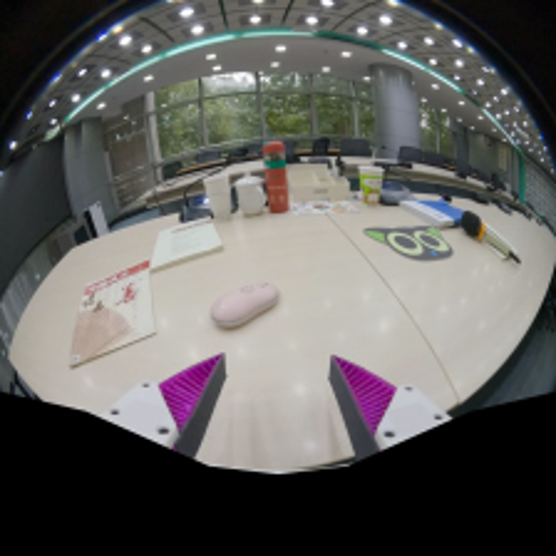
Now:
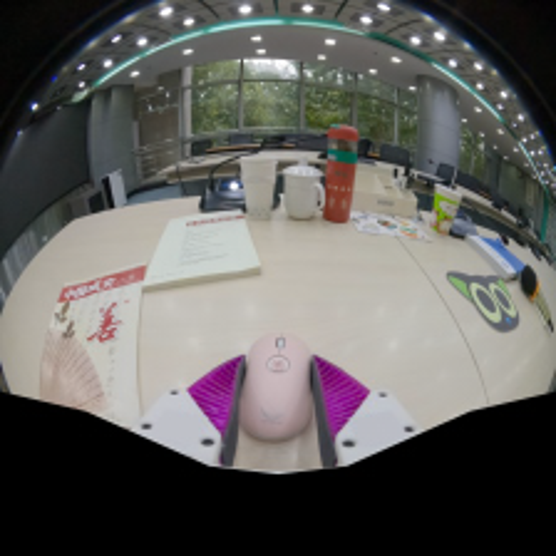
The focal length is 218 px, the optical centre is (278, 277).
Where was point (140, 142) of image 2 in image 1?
[113, 173]
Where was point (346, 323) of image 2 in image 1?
[274, 265]
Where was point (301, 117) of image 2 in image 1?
[263, 126]
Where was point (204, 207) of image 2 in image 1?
[183, 218]
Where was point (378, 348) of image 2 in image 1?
[294, 274]
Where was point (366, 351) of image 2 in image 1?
[285, 276]
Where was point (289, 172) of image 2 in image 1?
[239, 183]
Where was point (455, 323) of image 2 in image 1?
[363, 257]
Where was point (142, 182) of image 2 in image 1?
[121, 211]
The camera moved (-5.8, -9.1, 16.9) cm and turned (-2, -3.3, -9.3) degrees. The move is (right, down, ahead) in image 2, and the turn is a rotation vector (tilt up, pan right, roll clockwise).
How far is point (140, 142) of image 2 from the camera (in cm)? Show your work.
Same point in image 1: (113, 173)
Lens distortion: too large to triangulate
Estimated depth: about 360.9 cm
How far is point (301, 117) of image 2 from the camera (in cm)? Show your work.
Same point in image 1: (263, 126)
Lens distortion: too large to triangulate
Estimated depth: about 400.1 cm
